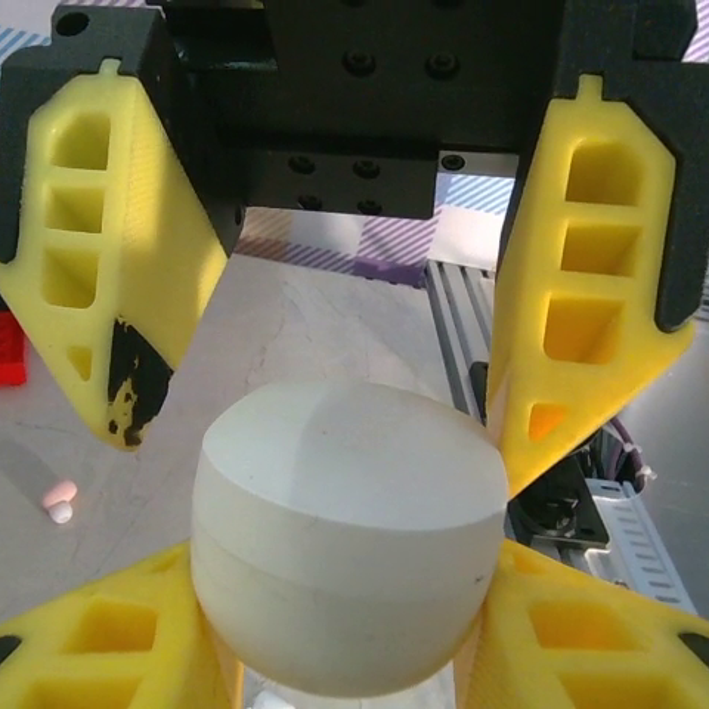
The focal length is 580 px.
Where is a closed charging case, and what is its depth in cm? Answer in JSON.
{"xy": [344, 502], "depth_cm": 6.0}
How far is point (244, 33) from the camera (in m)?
0.122
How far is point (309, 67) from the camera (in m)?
0.116
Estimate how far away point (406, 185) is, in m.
0.143
